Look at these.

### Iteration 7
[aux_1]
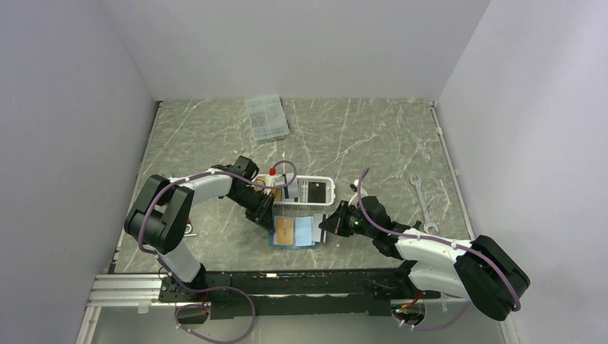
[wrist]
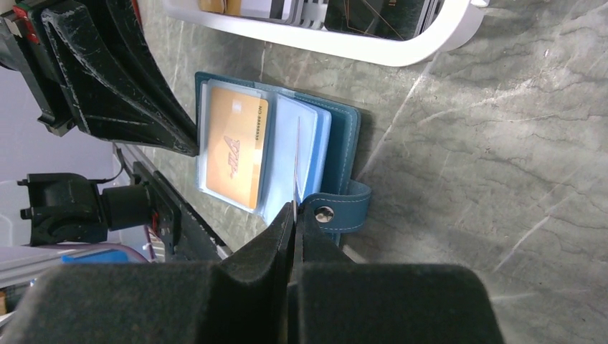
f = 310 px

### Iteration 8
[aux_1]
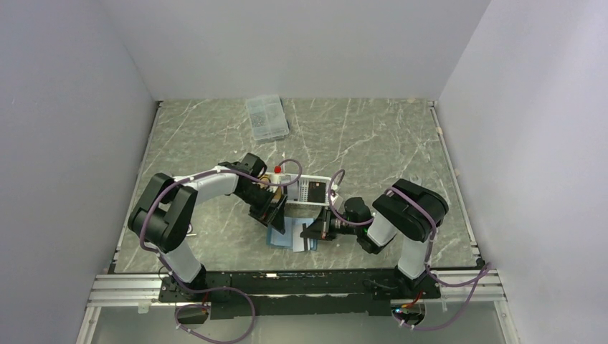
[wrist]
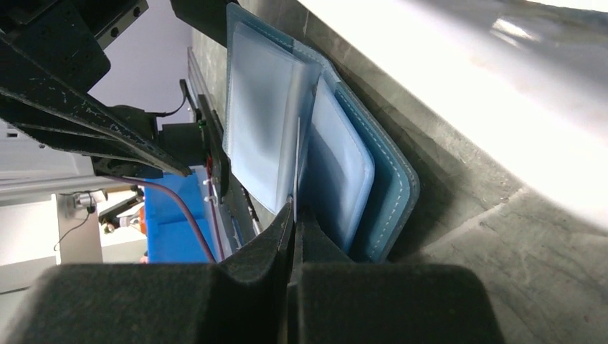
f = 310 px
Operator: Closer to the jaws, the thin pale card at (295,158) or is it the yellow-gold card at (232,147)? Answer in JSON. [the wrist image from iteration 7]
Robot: {"value": "thin pale card"}
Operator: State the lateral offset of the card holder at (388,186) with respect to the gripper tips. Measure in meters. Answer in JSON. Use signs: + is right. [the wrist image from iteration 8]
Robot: {"right_m": 0.031}
